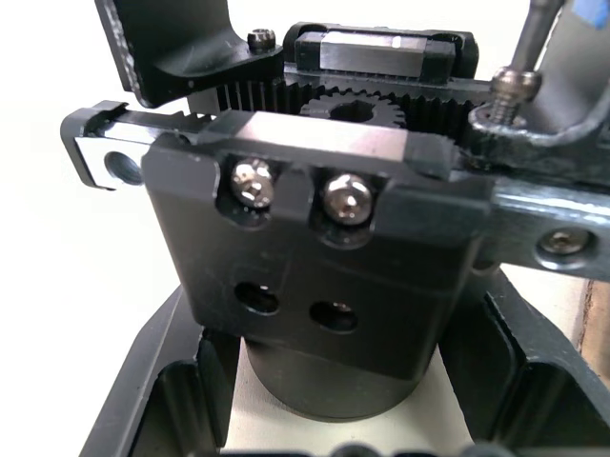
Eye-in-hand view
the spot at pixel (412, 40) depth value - 2.5 in
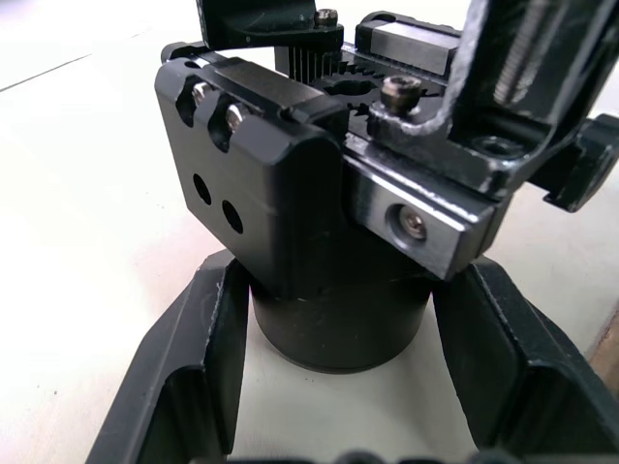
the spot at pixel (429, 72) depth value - 2.9 in
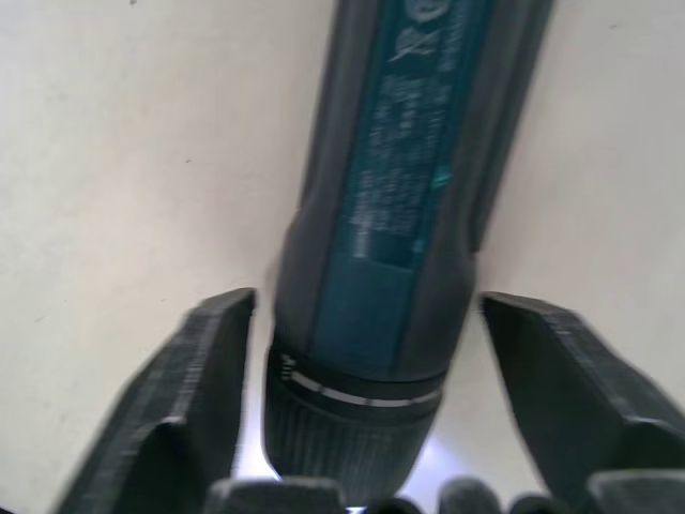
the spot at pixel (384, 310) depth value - 3.0 in
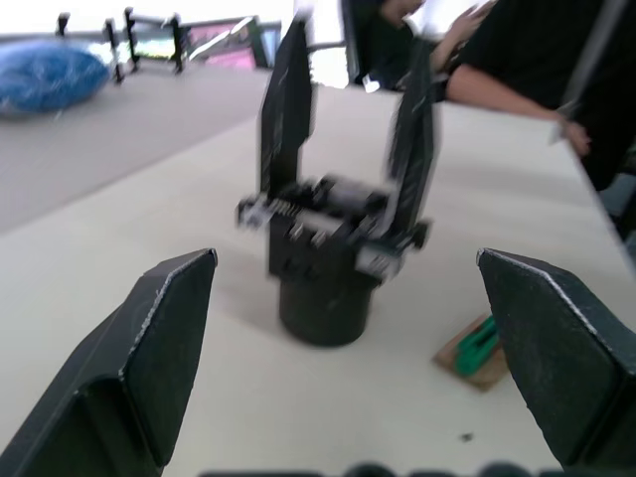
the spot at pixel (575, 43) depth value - 32.0 in
